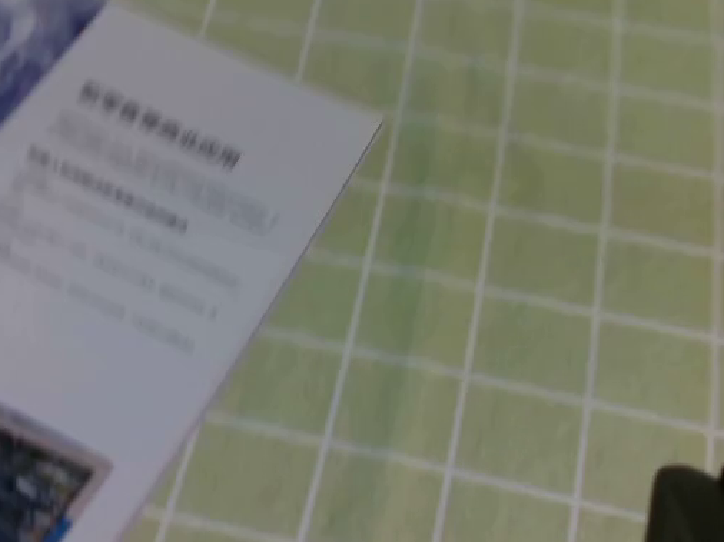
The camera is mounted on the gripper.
- Give the depth of point (x=464, y=57) relative to the camera. (in cm) Answer in JSON.
- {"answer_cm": 41.3}
- What's the distance to point (x=667, y=16) from the camera position in cm? Answer in JSON.
- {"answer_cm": 43.3}
- Depth to point (x=604, y=140), please. (in cm) Answer in JSON.
- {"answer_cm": 39.6}
- distance camera point (x=282, y=411)
(in cm) Answer in JSON.
- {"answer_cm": 32.8}
- I want to know how far point (x=265, y=0) is from the camera. (in cm) Answer in JSON.
- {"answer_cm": 42.1}
- How much distance lies between point (x=604, y=140) and point (x=316, y=30), point to point in cm? Answer in JSON.
- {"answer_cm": 14.3}
